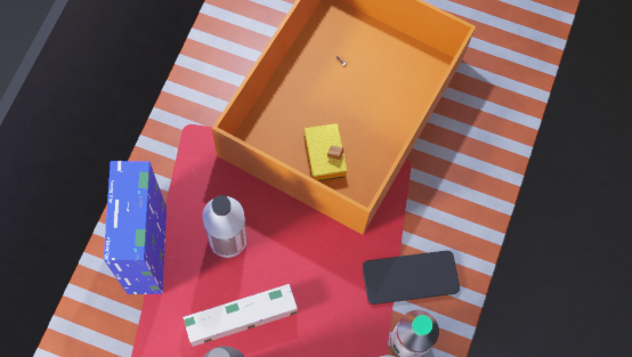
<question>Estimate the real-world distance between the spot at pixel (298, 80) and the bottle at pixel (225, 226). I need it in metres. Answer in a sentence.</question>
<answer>Measured point to point, the spot at pixel (298, 80) and the bottle at pixel (225, 226) are 0.38 metres apart.</answer>
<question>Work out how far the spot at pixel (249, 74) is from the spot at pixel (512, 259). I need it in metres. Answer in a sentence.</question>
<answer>The Euclidean distance from the spot at pixel (249, 74) to the spot at pixel (512, 259) measures 1.13 metres.</answer>
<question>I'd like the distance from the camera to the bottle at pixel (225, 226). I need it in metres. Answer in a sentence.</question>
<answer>From the viewpoint of this photo, the bottle at pixel (225, 226) is 1.39 metres away.</answer>
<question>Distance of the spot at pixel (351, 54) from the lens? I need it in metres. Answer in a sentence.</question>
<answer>Looking through the camera, the spot at pixel (351, 54) is about 1.67 metres away.</answer>
